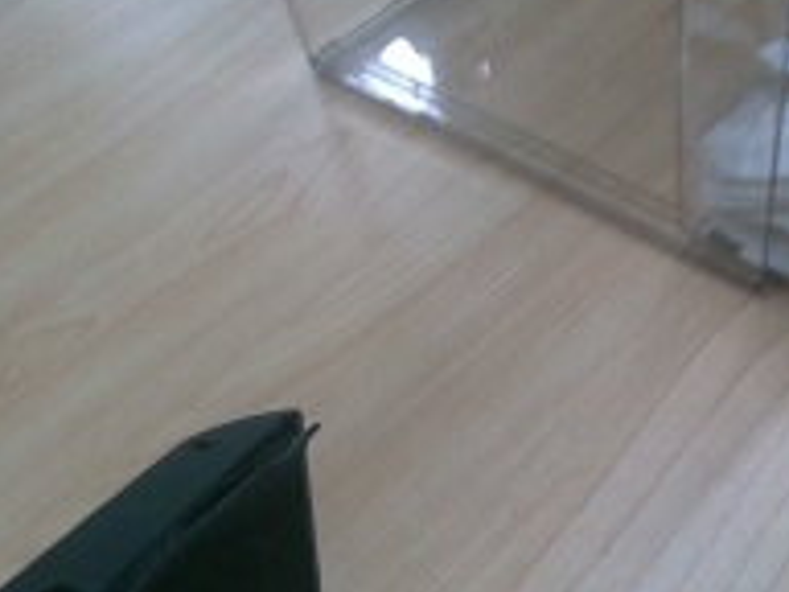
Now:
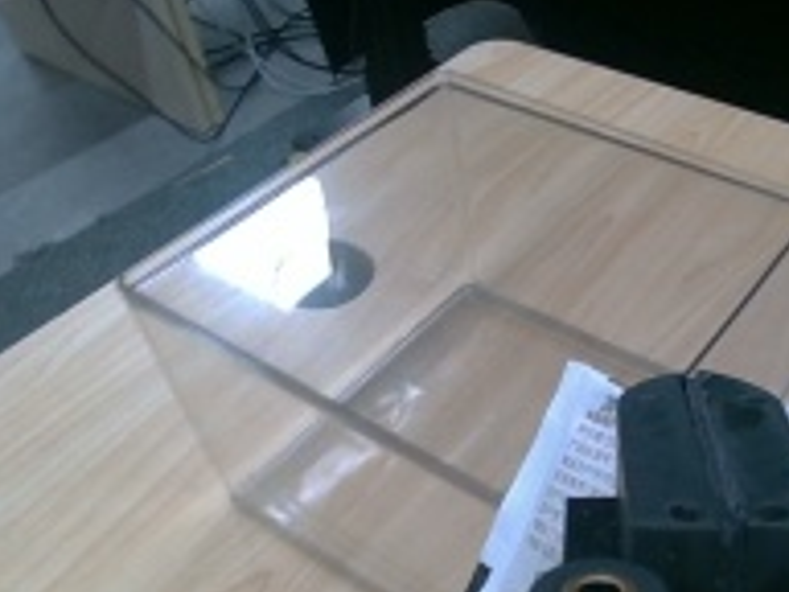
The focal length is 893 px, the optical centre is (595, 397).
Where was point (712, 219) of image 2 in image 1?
out of view
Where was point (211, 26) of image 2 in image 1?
out of view
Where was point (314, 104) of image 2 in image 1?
out of view
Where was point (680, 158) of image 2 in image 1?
out of view
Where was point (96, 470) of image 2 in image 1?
[172, 45]
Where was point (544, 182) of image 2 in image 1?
out of view
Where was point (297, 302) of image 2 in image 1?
out of view
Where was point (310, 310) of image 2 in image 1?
out of view
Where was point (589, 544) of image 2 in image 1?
on the gripper
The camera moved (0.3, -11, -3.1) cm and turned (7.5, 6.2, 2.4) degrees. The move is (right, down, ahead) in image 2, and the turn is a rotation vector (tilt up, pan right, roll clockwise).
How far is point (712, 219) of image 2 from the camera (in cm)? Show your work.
Same point in image 1: out of view, so can't triangulate
Depth by eye ~ 32.0 cm
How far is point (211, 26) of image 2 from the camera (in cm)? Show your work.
Same point in image 1: out of view, so can't triangulate
Depth by eye ~ 176.5 cm
